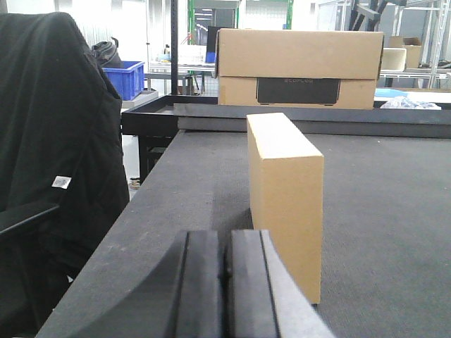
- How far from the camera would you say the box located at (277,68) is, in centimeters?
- 101.4 cm
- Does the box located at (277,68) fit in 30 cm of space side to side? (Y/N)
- Y
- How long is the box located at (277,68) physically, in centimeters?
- 46.9 cm
